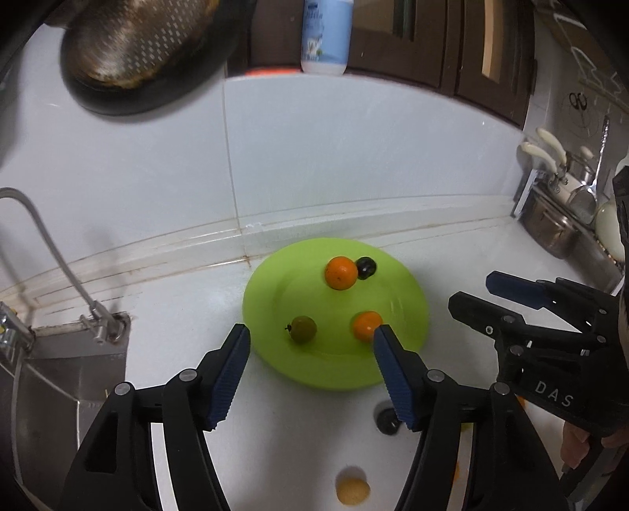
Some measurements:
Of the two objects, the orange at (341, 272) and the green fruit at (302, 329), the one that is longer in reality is the orange.
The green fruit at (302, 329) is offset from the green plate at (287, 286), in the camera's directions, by 21 millimetres right, 38 millimetres down and 64 millimetres back.
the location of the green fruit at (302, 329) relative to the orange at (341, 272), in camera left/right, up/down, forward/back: 44 millimetres left, 56 millimetres down and 43 millimetres back
